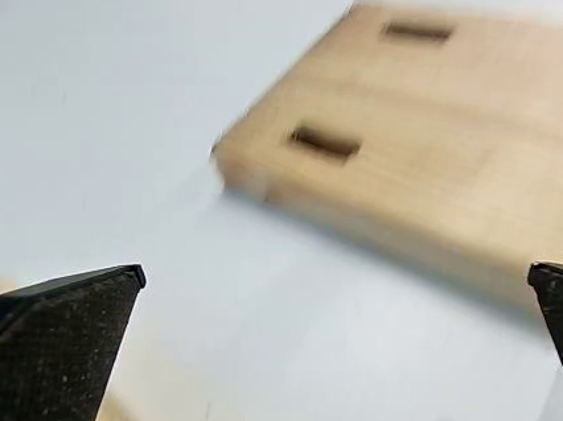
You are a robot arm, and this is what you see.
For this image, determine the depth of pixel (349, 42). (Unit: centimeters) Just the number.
23.2
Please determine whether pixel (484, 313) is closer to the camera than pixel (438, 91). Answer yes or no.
Yes
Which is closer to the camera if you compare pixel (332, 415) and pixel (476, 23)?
pixel (332, 415)
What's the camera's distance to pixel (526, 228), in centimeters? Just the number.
13.1
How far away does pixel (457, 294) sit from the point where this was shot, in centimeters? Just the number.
14.9
